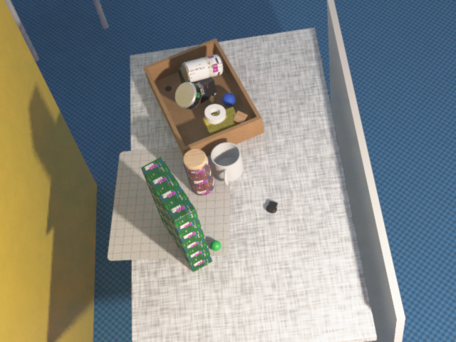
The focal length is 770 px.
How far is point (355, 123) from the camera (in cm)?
222.7
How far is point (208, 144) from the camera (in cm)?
233.8
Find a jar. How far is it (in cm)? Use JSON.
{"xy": [198, 172], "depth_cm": 219.2}
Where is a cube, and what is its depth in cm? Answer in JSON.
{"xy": [240, 117], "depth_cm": 235.4}
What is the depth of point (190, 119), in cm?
246.6
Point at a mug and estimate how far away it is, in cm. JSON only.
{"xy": [227, 162], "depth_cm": 235.2}
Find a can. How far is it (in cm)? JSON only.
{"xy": [188, 95], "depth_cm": 241.1}
